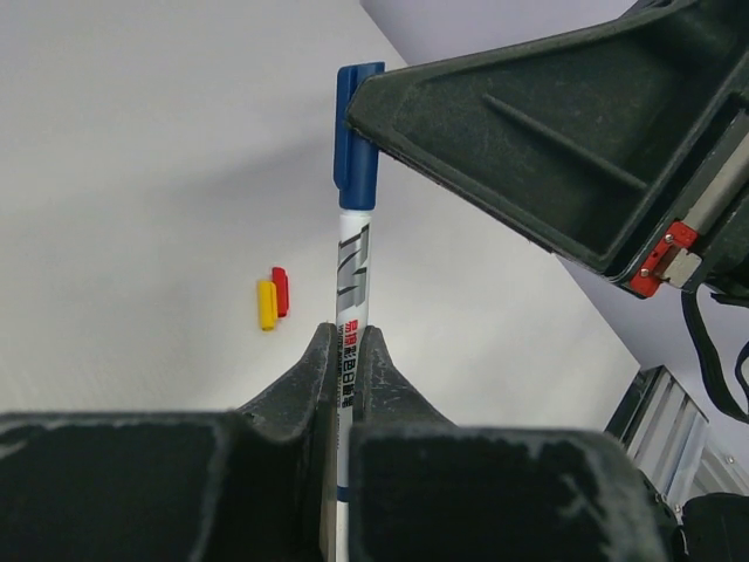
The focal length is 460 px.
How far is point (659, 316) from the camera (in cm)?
60.5
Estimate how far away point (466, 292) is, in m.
0.50
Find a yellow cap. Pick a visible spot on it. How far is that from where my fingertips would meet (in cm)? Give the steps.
Where the fingertips would meet: at (377, 342), depth ~ 14.9 cm
Yellow cap: at (266, 289), depth ~ 36.8 cm
Ahead = object depth - fingertip depth = 36.8 - 14.9 = 21.9 cm
Right of the fingertips ~ -8.7 cm
Down from the fingertips ~ -1.4 cm
Distance = sqrt(ahead**2 + right**2 + down**2) = sqrt(21.9**2 + (-8.7)**2 + (-1.4)**2) = 23.6 cm
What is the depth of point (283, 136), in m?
0.47
